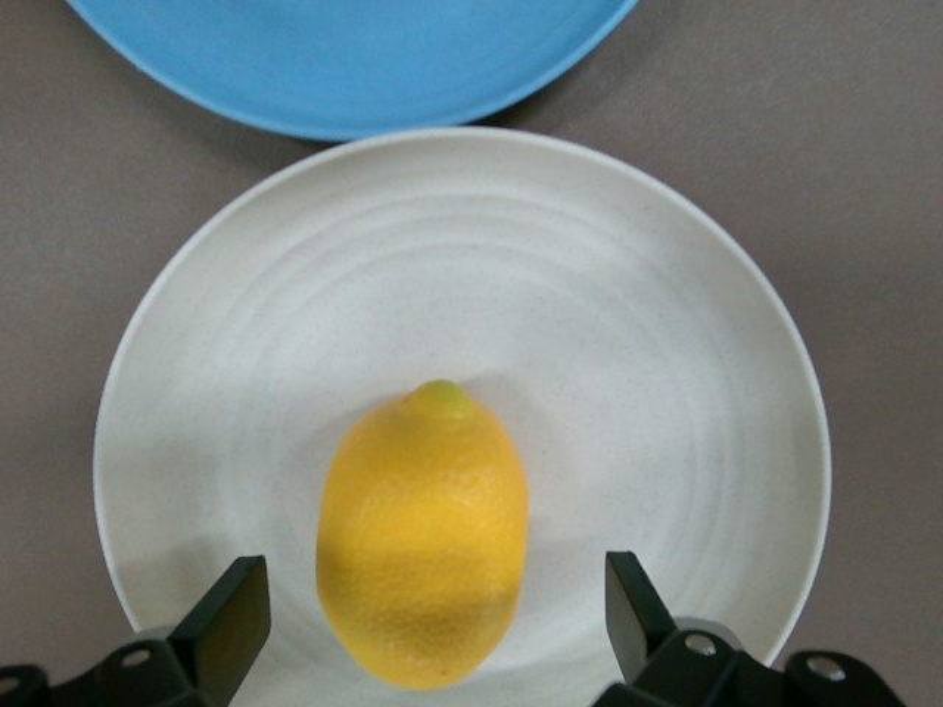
> You're looking through the wrist camera. How would you move to aim straight at the lemon?
0.1 inches to the left, 0.5 inches up.
> Is the plate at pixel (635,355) sitting left or right of the fingertips?
Right.
> Compute the distance along the gripper's forward axis from the finger tips to the plate.
Roughly 0.7 inches.
